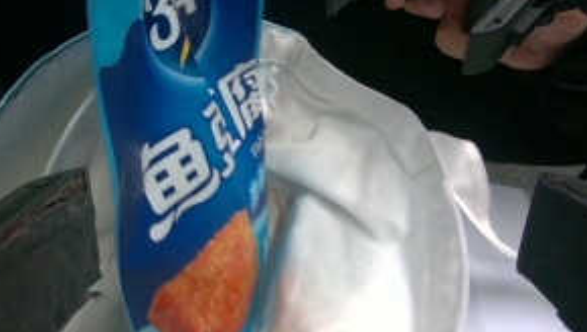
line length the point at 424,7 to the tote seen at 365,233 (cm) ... 15.0
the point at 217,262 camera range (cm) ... 21.2
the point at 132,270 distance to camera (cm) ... 16.5
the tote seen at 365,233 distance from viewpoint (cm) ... 30.1
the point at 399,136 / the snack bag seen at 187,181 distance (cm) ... 17.6
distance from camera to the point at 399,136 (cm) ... 31.2
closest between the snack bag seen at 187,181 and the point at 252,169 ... snack bag seen at 187,181
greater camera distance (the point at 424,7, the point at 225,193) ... point at 424,7
